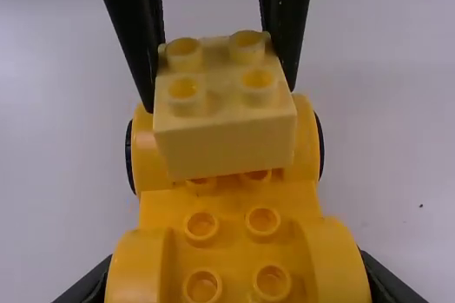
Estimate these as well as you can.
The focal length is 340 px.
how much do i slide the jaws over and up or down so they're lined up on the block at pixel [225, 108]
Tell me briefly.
Just 0.3 cm to the left and 4.6 cm up.

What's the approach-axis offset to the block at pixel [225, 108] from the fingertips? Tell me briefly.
Something like 0.5 cm.

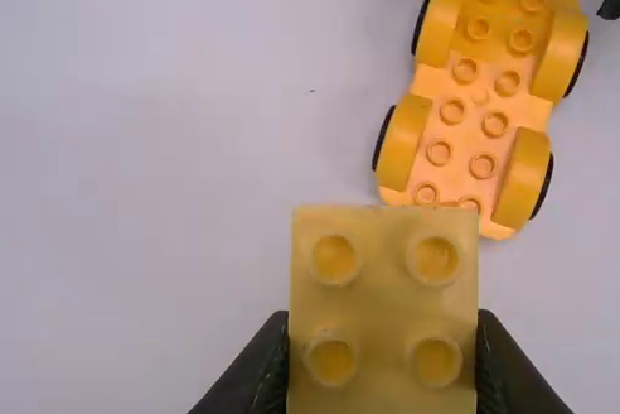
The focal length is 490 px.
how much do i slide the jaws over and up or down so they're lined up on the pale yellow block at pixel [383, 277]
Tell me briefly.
Just 0.2 cm to the right and 1.8 cm up.

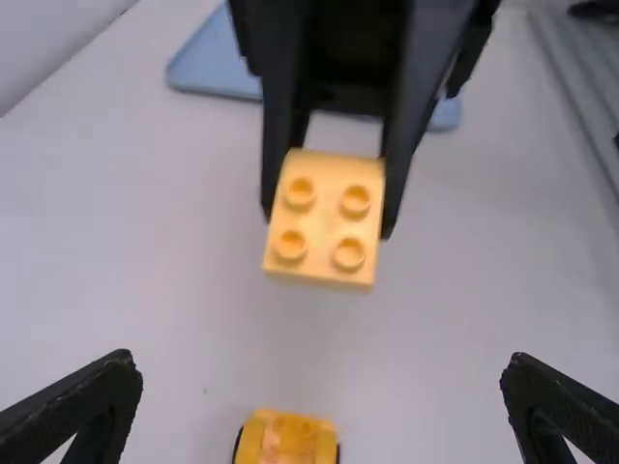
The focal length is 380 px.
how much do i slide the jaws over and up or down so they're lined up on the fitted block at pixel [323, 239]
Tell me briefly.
Just 0.1 cm to the right and 2.5 cm up.

